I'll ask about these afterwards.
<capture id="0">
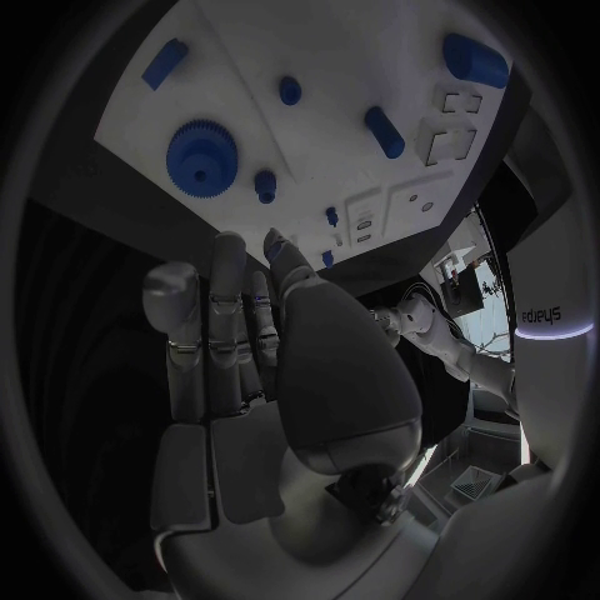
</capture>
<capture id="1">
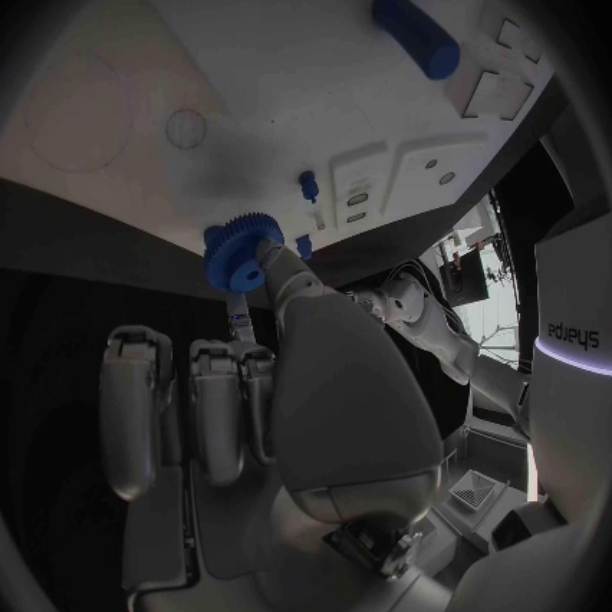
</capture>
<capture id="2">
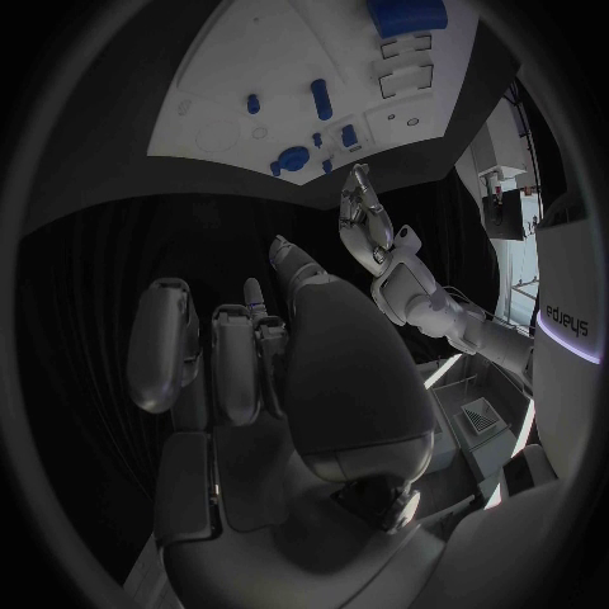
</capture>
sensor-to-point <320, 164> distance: 13.9 inches
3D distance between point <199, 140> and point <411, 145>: 17.1 inches
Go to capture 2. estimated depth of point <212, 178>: 11.1 inches
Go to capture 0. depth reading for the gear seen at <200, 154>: 3.7 inches
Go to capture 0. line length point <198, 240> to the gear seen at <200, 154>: 5.2 inches
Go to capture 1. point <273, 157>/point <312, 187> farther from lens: point <312, 187>
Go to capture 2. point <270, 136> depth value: 8.6 inches
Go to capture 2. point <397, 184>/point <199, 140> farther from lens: point <397, 184>
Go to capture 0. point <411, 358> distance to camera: 42.5 inches
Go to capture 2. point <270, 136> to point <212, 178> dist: 5.8 inches
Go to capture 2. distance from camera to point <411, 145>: 11.2 inches
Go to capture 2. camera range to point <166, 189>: 9.5 inches
